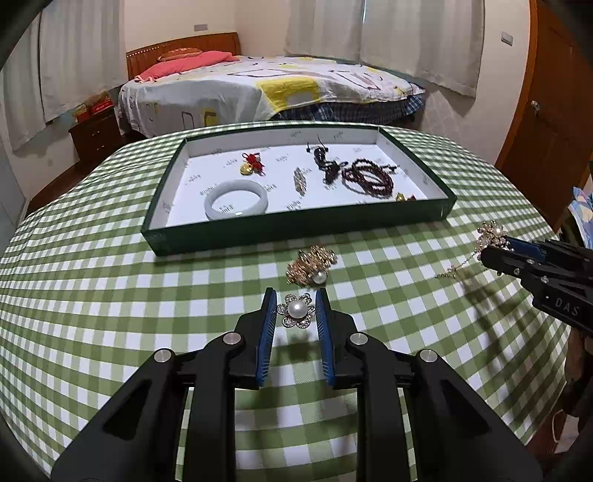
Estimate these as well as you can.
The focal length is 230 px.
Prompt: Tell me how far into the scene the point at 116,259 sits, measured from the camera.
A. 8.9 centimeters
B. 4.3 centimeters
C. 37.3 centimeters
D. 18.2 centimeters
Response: D

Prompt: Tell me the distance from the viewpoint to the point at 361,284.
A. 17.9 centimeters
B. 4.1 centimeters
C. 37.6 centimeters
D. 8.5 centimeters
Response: A

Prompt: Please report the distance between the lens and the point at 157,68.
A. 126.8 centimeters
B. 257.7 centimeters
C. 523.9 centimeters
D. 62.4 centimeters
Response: A

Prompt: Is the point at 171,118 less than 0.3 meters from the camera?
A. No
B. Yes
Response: A

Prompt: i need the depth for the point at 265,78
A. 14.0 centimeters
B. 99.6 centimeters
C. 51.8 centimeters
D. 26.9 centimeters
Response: C

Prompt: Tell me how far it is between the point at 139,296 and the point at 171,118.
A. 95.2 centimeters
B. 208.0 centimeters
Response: A

